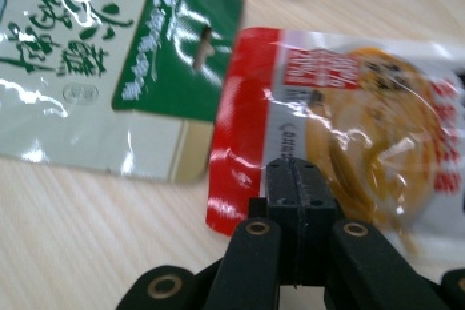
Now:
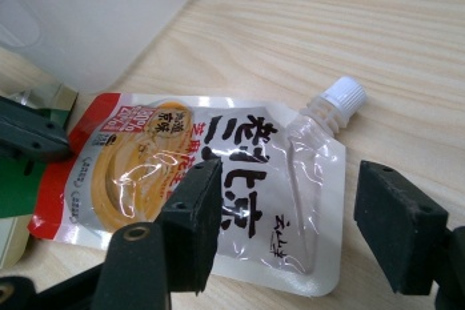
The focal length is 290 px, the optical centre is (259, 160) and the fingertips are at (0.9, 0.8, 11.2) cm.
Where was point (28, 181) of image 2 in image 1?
[198, 79]
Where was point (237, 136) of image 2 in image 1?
out of view
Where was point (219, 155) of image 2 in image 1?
out of view
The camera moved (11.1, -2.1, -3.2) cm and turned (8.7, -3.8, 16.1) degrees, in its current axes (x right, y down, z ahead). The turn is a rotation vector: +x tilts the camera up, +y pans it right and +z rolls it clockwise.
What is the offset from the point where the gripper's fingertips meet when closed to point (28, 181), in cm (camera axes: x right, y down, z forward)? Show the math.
Same point in image 1: (198, 79)
Lens distortion: small
Corrected for the turn = (198, 79) rotated by (-8.7, 3.8, -16.1) degrees = (206, 142)
Parallax in x = 206 - 28 = 178 px
Pixels from centre = 206 - 259 = -53 px
Depth = (focal length * move right - pixels from centre * move ahead) / parallax = (290 * 11.1 - (-53) * (-3.2)) / 178 = (3219 - 169.6) / 178 = 3049.4 / 178 = 17.1 cm
Right of the camera ~ -13.8 cm
Down from the camera ~ 1.3 cm
Offset = (right, down, depth) - fingertips = (-13.8, 1.3, 17.1) - (0.9, 0.8, 11.2) = (-14.7, 0.5, 5.9) cm
Would the fingertips close on that exact spot? no
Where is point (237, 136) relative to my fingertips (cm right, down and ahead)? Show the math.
Same point in image 1: out of view, so can't triangulate
Depth by eye ~ 14.0 cm
Right of the camera = (x - centre x) * depth / focal length = (237 - 259) * 14.0 / 290 = -1.1 cm
Down from the camera = (y - centre y) * depth / focal length = (136 - 160) * 14.0 / 290 = -1.2 cm
Offset = (right, down, depth) - fingertips = (-1.1, -1.2, 14.0) - (0.9, 0.8, 11.2) = (-2.0, -2.0, 2.8) cm
Would the fingertips close on that exact spot? no
